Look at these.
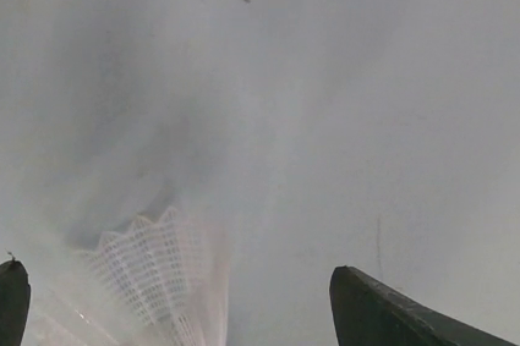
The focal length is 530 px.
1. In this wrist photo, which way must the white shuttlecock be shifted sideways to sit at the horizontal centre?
right
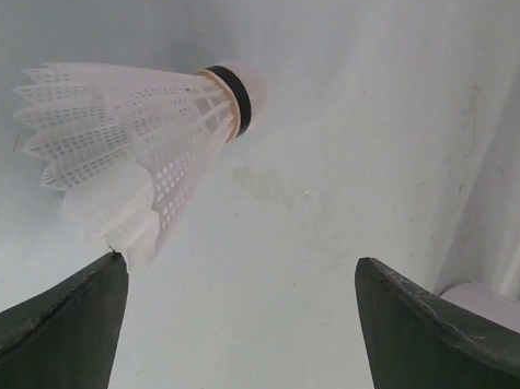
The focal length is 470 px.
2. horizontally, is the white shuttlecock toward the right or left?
left
